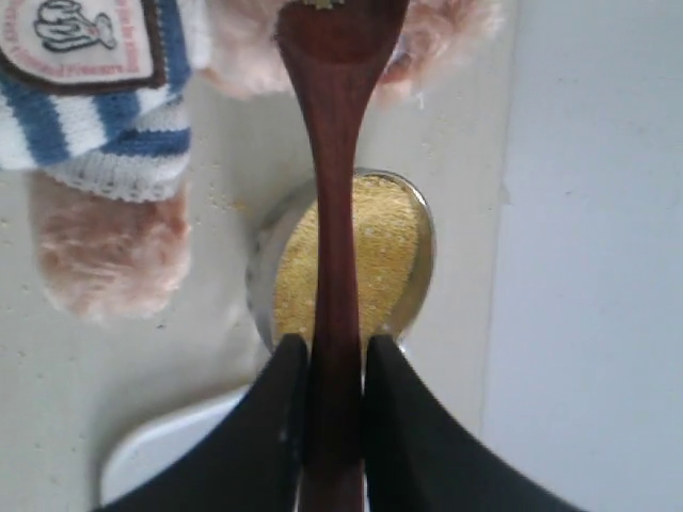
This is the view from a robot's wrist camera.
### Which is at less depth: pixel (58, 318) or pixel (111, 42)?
Pixel (111, 42).

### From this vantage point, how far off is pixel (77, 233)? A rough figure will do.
Approximately 136 millimetres.

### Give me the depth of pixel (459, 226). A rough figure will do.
Approximately 494 millimetres.

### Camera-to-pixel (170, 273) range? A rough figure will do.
Approximately 151 millimetres.

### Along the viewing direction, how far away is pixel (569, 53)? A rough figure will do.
Approximately 450 millimetres.

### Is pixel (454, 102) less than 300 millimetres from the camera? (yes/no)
No.

